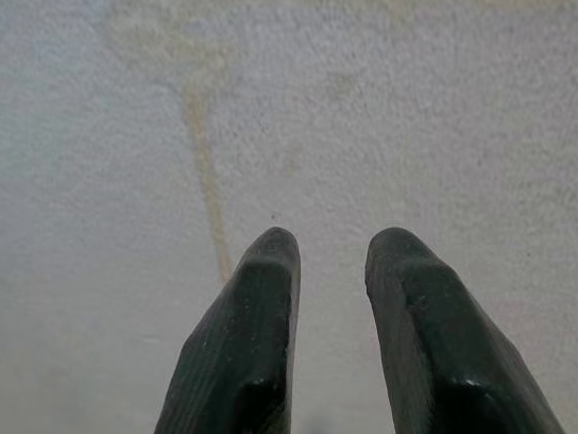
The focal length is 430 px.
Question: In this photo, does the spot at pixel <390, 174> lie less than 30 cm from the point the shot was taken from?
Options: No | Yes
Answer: Yes

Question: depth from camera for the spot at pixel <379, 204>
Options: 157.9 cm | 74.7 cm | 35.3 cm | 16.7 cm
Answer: 16.7 cm

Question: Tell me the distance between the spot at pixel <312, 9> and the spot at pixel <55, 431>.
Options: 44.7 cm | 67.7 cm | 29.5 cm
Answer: 44.7 cm

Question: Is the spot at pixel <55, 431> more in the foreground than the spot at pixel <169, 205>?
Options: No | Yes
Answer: No

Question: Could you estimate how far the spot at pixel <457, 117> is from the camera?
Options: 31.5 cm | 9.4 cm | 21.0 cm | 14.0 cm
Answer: 14.0 cm

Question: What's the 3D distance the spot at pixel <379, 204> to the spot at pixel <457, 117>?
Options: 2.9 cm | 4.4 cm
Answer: 4.4 cm

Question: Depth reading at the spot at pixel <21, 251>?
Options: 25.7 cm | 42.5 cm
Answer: 25.7 cm

